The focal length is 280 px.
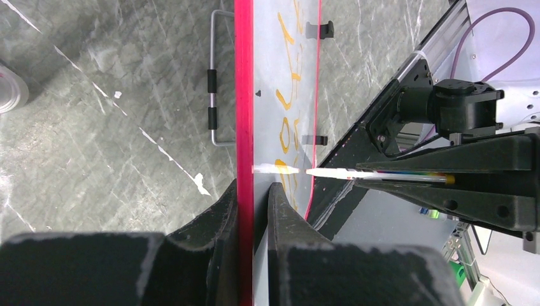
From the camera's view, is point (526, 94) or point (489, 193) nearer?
point (489, 193)

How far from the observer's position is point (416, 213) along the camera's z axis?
618mm

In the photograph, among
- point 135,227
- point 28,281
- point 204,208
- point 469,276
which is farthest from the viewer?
point 469,276

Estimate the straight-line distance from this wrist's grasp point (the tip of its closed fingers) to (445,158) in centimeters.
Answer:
15.1

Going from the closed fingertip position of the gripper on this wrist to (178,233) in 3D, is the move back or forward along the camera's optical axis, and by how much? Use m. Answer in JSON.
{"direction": "back", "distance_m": 0.070}

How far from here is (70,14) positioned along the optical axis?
0.241 meters

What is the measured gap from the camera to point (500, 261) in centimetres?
80.1

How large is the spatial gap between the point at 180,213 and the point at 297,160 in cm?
17.6

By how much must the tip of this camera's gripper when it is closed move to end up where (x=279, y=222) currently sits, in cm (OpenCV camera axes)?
(0.9, 0.5, -6.0)

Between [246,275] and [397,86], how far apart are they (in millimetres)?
489

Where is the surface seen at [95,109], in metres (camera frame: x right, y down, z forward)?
(-0.168, -0.044, 0.264)

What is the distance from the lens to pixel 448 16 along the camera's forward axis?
22.12 inches

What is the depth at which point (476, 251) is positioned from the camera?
80.4cm

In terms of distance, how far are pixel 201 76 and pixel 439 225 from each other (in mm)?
687

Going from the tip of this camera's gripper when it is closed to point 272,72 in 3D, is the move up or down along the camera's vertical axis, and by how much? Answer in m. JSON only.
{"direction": "up", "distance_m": 0.057}

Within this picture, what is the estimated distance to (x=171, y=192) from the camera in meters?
0.317

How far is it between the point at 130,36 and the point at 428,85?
528 mm

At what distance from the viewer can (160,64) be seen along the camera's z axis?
288 mm

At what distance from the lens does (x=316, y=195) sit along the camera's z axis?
17.28 inches

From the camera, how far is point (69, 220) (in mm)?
267

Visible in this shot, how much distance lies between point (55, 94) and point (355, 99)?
1.306ft

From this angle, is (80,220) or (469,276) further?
(469,276)

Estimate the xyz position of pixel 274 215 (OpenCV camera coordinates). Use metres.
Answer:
(0.002, 0.021, 0.095)

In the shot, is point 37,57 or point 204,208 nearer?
point 37,57

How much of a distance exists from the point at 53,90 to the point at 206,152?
156 mm

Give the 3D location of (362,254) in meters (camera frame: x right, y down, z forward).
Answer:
(0.011, 0.012, 0.033)

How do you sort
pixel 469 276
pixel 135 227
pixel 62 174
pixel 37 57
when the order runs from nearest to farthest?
pixel 37 57 → pixel 62 174 → pixel 135 227 → pixel 469 276
